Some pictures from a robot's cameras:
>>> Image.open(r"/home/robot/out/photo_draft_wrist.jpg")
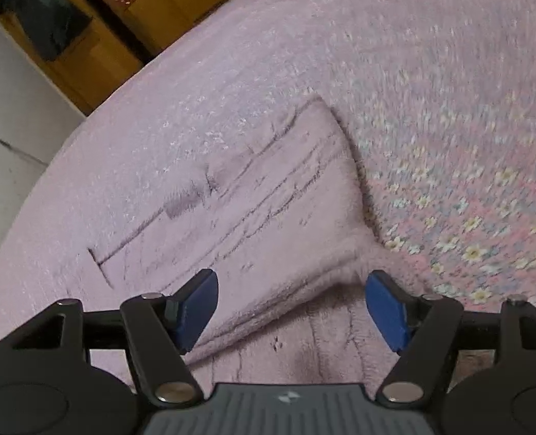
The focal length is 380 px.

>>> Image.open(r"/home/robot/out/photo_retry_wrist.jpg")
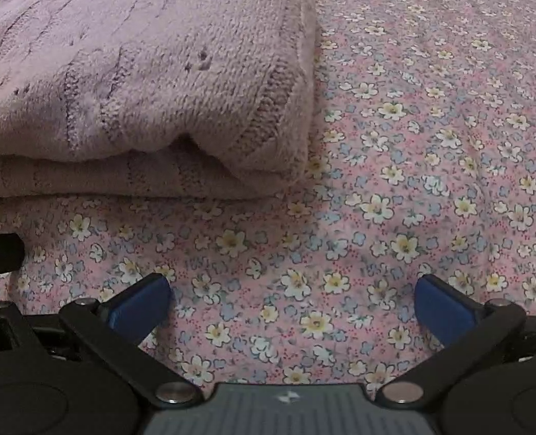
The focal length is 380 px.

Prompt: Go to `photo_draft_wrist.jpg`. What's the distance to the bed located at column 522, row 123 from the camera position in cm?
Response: 18.8 cm.

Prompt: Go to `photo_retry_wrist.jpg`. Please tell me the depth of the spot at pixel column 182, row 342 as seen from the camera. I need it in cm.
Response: 13.7 cm.

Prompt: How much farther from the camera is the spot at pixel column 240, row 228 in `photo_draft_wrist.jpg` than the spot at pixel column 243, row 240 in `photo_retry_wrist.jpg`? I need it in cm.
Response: 13.3 cm.

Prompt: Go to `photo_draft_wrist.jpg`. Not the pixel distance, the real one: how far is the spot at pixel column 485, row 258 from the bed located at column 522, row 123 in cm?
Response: 9.5 cm.

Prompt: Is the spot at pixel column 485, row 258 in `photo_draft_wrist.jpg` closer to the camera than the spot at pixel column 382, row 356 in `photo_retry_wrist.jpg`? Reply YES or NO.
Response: NO.

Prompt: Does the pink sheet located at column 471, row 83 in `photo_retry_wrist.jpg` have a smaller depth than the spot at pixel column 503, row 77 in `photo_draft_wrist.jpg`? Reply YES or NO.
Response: YES.

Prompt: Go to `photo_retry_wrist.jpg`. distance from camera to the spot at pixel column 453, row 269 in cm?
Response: 14.2 cm.

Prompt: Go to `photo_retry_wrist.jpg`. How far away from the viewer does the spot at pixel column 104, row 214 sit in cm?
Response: 16.3 cm.

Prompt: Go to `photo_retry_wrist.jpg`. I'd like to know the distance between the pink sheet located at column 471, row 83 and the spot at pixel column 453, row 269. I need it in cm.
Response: 11.7 cm.

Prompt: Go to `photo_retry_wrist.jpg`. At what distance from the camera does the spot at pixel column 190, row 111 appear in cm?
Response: 11.7 cm.

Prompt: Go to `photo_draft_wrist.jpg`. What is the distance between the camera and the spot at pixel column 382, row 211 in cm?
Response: 22.0 cm.

